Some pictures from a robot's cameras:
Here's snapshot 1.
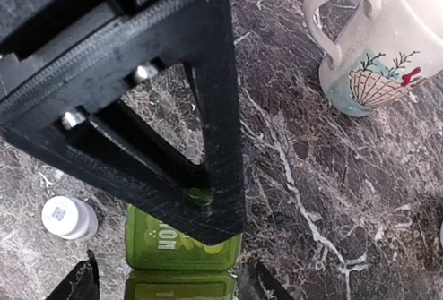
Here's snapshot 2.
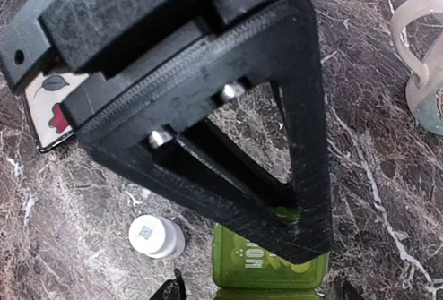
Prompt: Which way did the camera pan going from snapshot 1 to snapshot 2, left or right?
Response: left

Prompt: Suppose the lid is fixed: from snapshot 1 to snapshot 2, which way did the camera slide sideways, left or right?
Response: left

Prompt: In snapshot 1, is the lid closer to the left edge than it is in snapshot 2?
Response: yes

